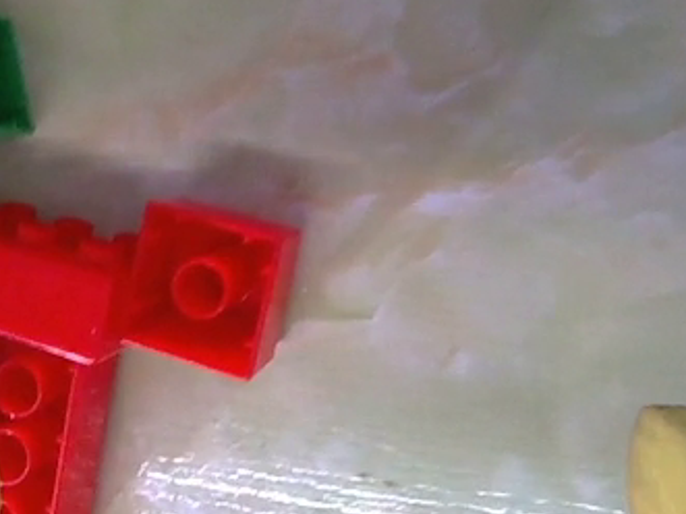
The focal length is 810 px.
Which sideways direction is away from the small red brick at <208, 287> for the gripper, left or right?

right

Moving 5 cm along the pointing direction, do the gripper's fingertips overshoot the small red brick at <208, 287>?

no

